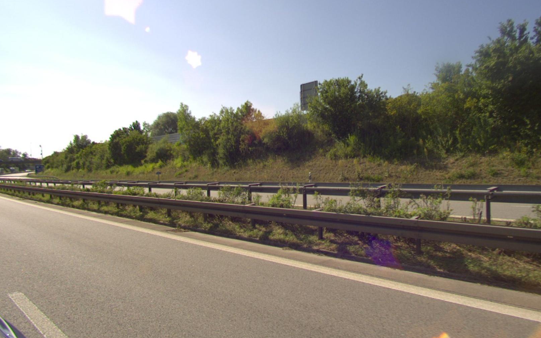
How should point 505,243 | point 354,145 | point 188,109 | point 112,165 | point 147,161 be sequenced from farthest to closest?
point 112,165
point 147,161
point 188,109
point 354,145
point 505,243

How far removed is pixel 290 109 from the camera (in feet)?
110

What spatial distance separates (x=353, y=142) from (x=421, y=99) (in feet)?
19.4

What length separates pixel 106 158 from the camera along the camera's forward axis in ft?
218

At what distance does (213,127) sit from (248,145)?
839 cm

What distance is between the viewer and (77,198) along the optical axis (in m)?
15.8

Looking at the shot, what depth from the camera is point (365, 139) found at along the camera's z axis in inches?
1066

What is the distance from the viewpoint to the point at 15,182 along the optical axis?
32.7 m

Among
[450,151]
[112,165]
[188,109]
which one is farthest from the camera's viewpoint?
[112,165]

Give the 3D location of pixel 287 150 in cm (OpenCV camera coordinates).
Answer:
(172, -179, 3388)

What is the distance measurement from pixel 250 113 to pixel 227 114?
109 inches

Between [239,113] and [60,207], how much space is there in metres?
25.0

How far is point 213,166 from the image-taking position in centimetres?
3940

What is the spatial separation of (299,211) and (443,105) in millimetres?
20393

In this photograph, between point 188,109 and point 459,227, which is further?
point 188,109

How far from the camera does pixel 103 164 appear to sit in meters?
65.9

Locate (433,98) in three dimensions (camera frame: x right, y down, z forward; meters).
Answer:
(10.87, -4.59, 21.99)

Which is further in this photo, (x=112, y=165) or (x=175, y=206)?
(x=112, y=165)

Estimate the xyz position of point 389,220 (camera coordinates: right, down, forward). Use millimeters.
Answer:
(1931, 818, 5360)

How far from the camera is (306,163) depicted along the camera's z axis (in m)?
29.9

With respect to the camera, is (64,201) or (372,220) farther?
(64,201)

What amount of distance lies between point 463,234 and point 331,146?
84.8 ft

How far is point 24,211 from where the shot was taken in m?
15.9
